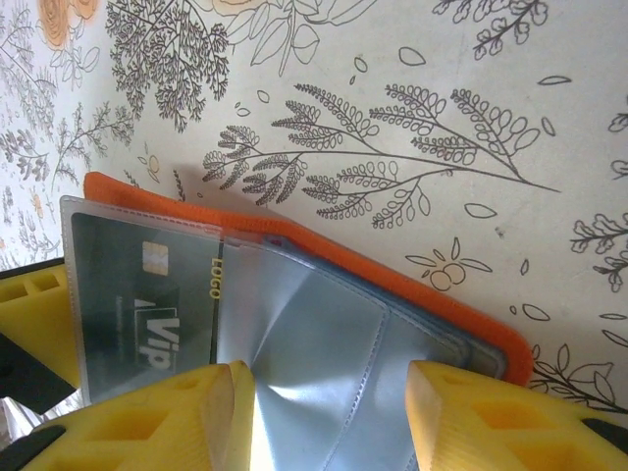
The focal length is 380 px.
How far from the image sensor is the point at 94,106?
18.8cm

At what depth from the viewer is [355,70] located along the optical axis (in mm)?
94

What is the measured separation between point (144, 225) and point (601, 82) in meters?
0.11

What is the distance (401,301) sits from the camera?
0.309 ft

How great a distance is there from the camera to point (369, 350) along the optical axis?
9.7 cm

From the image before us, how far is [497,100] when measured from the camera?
0.07m

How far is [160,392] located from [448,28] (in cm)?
9.3

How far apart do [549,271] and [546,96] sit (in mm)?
33

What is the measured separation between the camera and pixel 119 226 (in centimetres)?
11.4

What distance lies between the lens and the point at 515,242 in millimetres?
78

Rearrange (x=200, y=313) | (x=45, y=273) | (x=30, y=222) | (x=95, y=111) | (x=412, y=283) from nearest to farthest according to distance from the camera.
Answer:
(x=412, y=283) → (x=200, y=313) → (x=45, y=273) → (x=95, y=111) → (x=30, y=222)

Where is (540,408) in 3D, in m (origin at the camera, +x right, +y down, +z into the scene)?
(0.039, 0.031, 0.067)

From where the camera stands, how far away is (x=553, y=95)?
6.9cm

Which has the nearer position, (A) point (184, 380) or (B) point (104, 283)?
(A) point (184, 380)

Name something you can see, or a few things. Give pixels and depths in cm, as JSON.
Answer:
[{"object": "holder", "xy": [392, 276], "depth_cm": 9.7}, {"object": "black card", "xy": [129, 285], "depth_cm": 12.2}]

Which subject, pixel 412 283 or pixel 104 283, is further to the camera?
pixel 104 283

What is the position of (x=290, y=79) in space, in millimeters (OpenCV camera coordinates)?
(-7, -43, 107)

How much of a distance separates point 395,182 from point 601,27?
0.05 metres
